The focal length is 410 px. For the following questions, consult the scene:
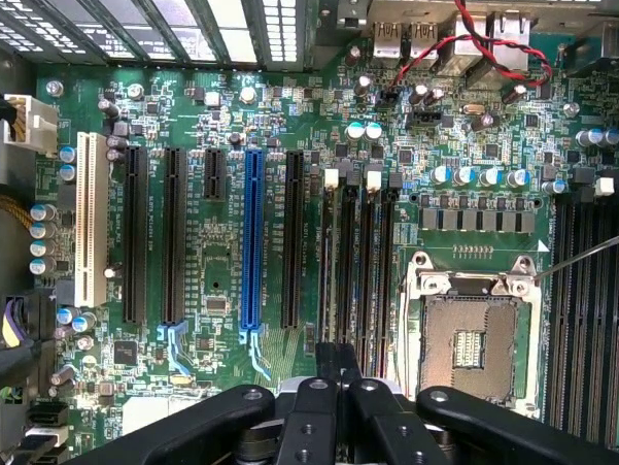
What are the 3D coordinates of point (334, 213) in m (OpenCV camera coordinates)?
(0.013, -0.010, 0.211)

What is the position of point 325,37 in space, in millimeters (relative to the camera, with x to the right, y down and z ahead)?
(8, -99, 208)

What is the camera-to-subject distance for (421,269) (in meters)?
0.21

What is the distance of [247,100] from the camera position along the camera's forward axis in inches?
8.29

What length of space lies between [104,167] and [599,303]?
0.27m

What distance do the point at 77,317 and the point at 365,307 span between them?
148 mm

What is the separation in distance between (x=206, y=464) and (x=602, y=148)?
0.792ft

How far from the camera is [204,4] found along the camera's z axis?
0.15m

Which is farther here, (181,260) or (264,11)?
(181,260)

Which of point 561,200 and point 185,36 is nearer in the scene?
point 185,36

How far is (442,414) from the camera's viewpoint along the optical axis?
97 mm

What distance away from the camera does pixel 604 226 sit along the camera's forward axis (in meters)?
0.21

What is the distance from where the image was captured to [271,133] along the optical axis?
0.21 metres

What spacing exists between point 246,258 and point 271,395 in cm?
10.7

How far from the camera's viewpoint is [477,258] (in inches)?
8.51

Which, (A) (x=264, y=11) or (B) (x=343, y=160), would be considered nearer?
(A) (x=264, y=11)

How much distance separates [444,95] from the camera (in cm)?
21.5

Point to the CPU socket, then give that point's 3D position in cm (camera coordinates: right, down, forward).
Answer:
[469, 338], at (8.5, 5.7, 21.5)
